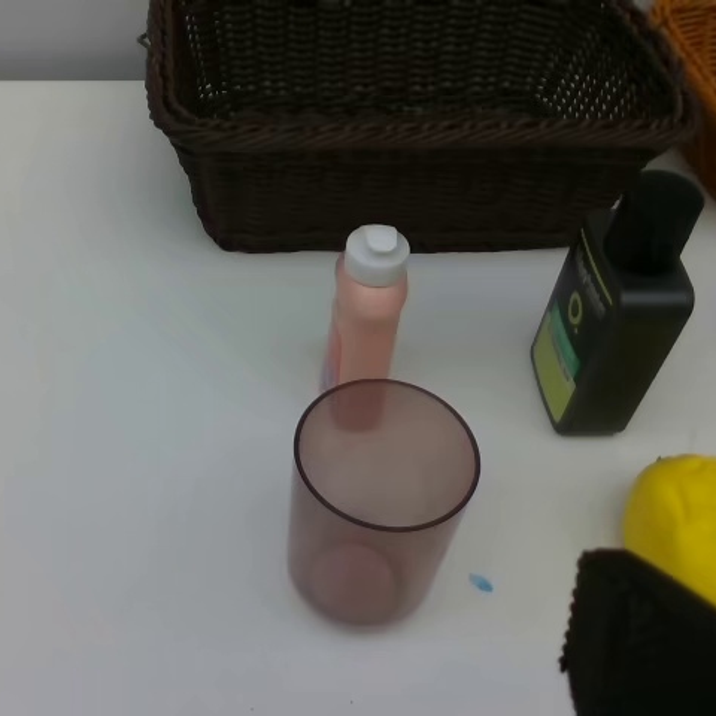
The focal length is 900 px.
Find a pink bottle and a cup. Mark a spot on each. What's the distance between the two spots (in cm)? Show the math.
Pink bottle: pixel (370, 321), depth ≈ 40.3 cm
Cup: pixel (384, 498), depth ≈ 37.3 cm
Difference in the image plane ≈ 7.5 cm
Depth difference = 40.3 − 37.3 = 3.0 cm
Distance = √(difference in the image plane² + depth difference²) = √(7.5² + 3.0²) = 8.1 cm
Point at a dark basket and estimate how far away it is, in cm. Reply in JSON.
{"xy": [409, 134], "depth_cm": 47.5}
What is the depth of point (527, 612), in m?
0.41
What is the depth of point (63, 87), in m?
0.68
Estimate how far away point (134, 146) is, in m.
0.64
